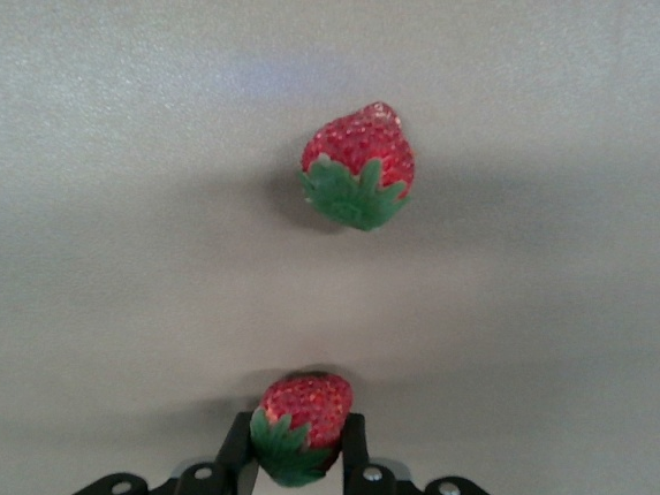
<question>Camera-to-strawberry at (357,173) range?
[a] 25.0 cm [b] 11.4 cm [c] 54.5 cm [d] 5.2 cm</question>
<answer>b</answer>
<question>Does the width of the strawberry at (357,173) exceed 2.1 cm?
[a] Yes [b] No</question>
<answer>a</answer>
